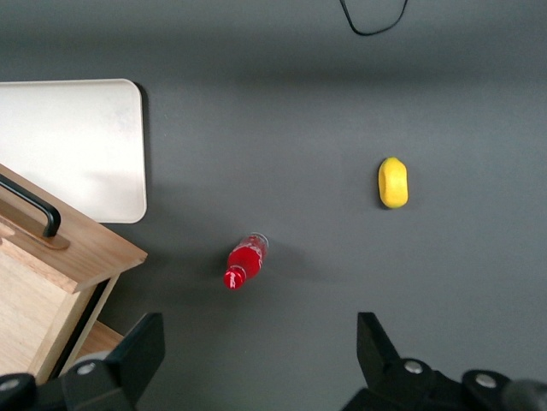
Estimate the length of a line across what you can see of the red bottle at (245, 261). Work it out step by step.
True size ≈ 5.5 cm
Endpoints: (233, 249), (257, 273)
Size in the image = √((257 - 233)² + (273 - 249)²) = 34 px
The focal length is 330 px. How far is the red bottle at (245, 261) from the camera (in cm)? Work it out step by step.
Distance = focal length · true size / size in the image = 330 · 5.5 / 34 = 53.4 cm
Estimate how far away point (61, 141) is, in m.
0.63
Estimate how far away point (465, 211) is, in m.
0.59
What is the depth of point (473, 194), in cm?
58.4
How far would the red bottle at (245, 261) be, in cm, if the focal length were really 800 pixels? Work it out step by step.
Distance = focal length · true size / size in the image = 800 · 5.5 / 34 = 129.4 cm
